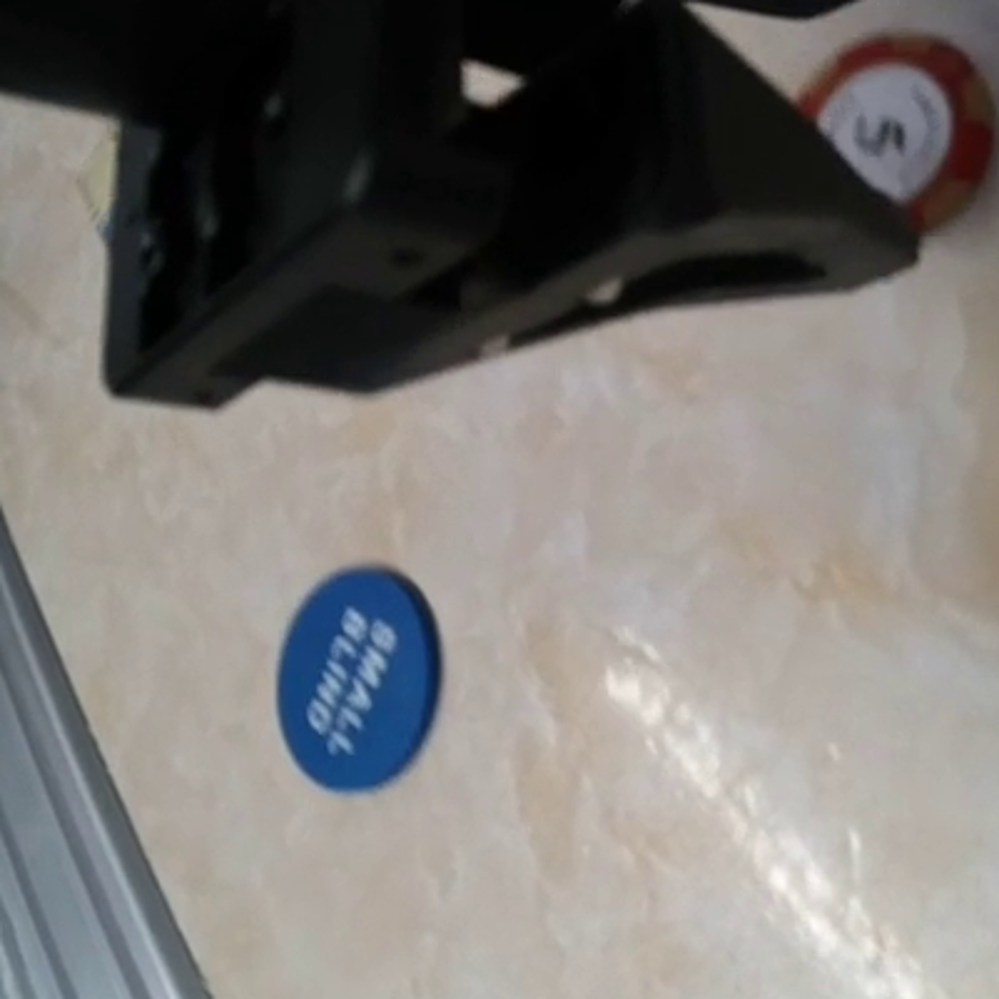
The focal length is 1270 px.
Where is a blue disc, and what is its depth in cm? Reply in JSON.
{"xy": [362, 661], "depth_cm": 26.8}
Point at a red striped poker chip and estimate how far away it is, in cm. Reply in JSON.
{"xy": [903, 103], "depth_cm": 21.0}
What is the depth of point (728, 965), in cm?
20.3
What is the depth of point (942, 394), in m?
0.198
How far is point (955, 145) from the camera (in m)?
0.200
